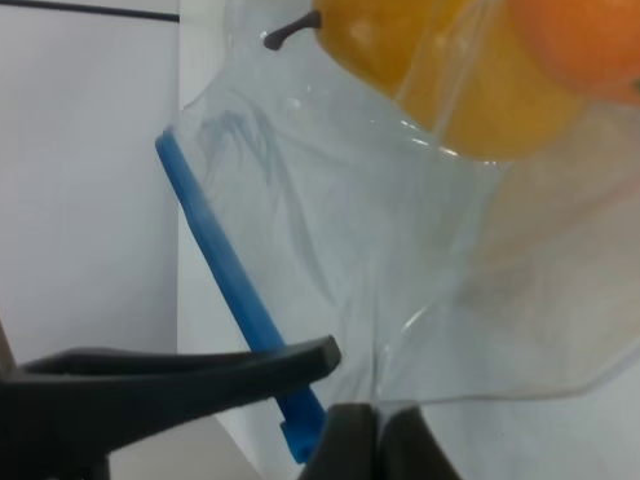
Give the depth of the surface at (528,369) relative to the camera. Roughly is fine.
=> roughly 28 cm
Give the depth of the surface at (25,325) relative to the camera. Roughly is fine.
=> roughly 76 cm
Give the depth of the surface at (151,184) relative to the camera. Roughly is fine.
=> roughly 77 cm
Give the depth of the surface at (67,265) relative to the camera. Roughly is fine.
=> roughly 76 cm
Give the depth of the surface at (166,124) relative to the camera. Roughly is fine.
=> roughly 76 cm
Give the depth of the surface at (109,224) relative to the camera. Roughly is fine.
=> roughly 76 cm
